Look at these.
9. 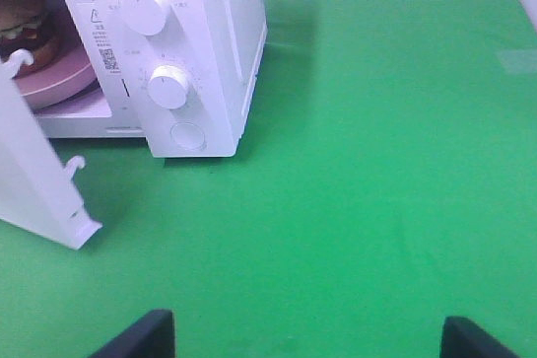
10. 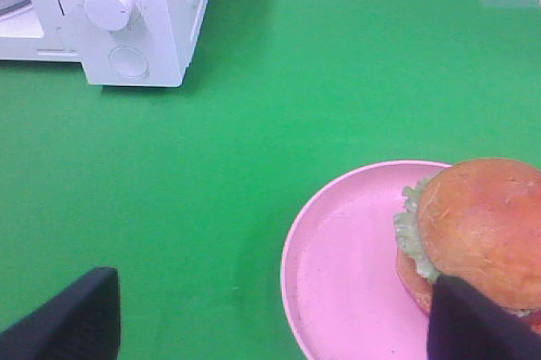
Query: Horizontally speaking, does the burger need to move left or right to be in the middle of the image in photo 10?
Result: left
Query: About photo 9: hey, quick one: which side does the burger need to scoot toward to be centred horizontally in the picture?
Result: right
